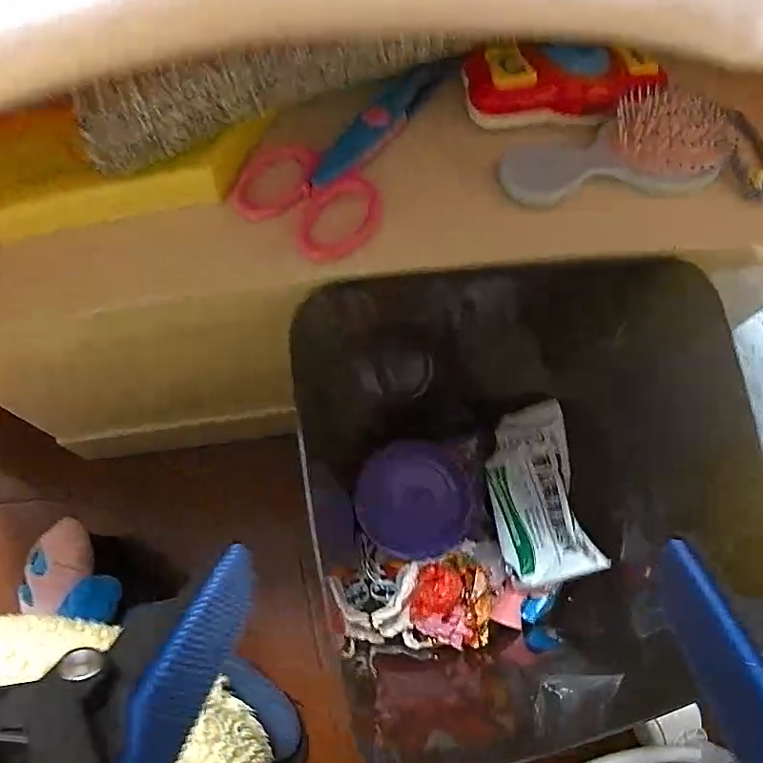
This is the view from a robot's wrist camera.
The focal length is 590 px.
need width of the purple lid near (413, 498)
Best guess: 7.8 centimeters.
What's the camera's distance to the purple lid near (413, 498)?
About 39.1 centimeters.
